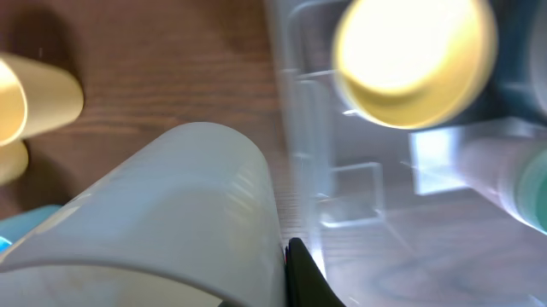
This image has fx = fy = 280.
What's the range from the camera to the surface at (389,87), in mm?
248
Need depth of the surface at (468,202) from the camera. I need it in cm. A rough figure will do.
32
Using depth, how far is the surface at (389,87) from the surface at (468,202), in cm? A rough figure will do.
18
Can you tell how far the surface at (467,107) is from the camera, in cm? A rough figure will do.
29
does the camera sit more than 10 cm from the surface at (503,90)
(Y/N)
Y
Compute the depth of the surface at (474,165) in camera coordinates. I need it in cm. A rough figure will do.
29
